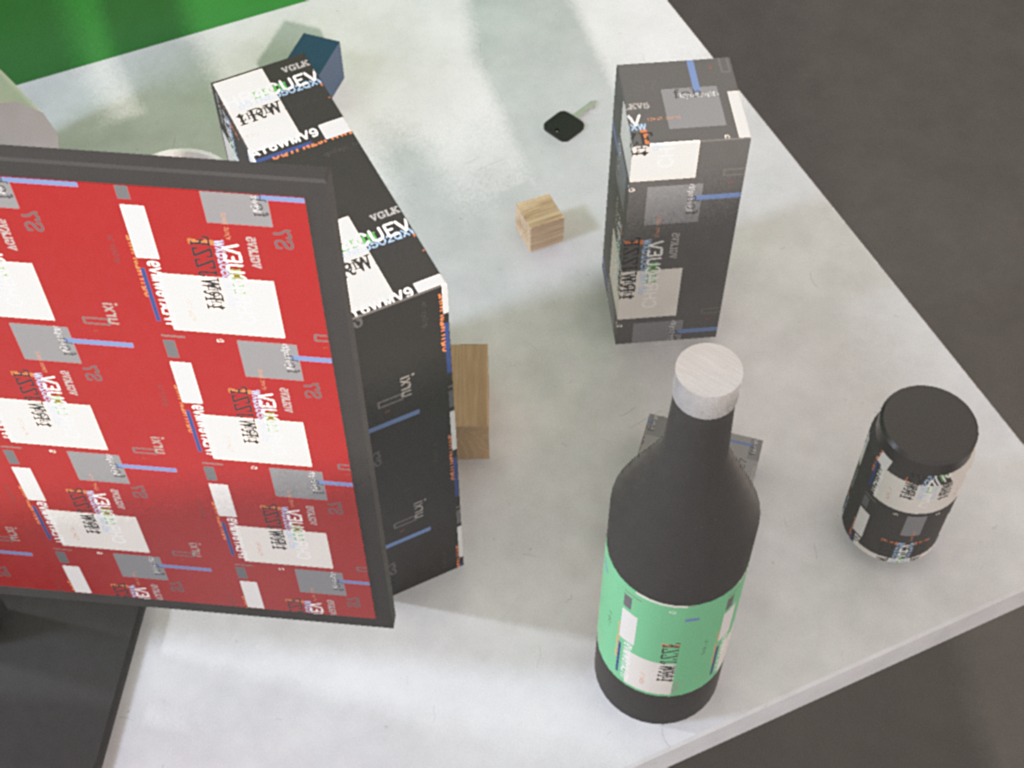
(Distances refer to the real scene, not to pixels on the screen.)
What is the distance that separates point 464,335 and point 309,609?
309 mm

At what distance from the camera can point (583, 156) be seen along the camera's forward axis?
1.145 m

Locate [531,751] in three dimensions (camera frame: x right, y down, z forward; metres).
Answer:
(0.011, 0.216, 0.856)

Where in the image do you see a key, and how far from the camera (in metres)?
(567, 123), 1.162 metres

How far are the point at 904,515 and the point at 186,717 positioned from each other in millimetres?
447

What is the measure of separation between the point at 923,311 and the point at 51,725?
1.377m

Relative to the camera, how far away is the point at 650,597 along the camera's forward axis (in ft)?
2.445

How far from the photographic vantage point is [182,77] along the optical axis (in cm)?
120.0

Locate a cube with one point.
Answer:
(539,222)

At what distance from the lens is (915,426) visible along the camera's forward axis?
0.851 meters

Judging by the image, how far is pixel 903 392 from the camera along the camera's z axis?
0.865 meters

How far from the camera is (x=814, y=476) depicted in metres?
0.968

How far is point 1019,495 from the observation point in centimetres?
95.9

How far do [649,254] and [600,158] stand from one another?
0.682ft

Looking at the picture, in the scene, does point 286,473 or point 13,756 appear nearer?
point 286,473

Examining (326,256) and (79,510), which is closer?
(326,256)

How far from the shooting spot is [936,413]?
33.70 inches

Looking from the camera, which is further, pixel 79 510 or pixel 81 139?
pixel 81 139

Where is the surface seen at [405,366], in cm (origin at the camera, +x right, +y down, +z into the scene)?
(-5.4, -0.9, 74.0)
